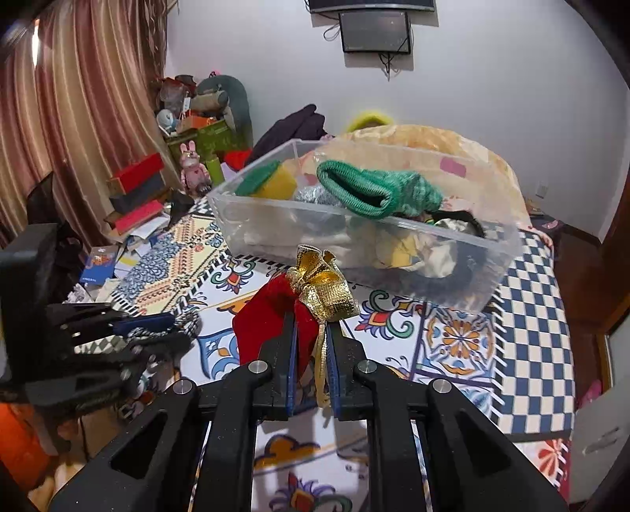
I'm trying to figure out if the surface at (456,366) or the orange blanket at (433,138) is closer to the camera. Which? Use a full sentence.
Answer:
When the surface at (456,366) and the orange blanket at (433,138) are compared by distance to the camera, the closer is the surface at (456,366).
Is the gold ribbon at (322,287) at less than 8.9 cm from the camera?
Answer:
No
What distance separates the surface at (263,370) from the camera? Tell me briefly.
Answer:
The depth of the surface at (263,370) is 7.4 cm.
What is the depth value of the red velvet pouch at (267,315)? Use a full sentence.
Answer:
From the look of it, the red velvet pouch at (267,315) is 14.7 cm from the camera.
